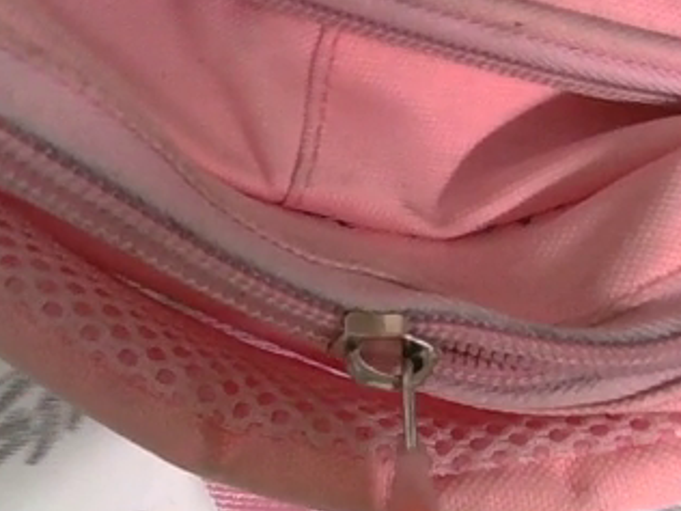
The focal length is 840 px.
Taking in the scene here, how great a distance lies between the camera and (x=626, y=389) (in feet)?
0.338

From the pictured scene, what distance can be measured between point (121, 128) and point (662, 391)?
0.241 ft

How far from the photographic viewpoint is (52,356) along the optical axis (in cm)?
10.6

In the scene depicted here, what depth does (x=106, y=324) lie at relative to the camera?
0.106m

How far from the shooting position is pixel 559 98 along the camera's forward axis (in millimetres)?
115

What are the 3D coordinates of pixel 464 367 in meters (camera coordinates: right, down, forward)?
(0.015, 0.014, 0.102)

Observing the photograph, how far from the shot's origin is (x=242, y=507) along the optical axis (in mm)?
161

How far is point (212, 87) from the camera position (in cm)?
11.2

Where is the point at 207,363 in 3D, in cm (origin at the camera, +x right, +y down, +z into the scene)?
(-1.7, 1.4, 10.8)

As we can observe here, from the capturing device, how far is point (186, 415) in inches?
4.19

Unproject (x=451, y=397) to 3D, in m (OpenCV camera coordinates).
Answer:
(0.014, 0.018, 0.105)

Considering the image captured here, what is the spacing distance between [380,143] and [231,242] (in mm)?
25

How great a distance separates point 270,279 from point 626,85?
0.178ft

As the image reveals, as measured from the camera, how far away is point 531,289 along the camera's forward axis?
10.9 cm

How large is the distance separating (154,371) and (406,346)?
0.032 metres

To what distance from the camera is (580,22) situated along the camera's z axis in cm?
10.7

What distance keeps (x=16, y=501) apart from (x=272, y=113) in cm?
9.5

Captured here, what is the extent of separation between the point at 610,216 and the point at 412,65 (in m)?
0.033
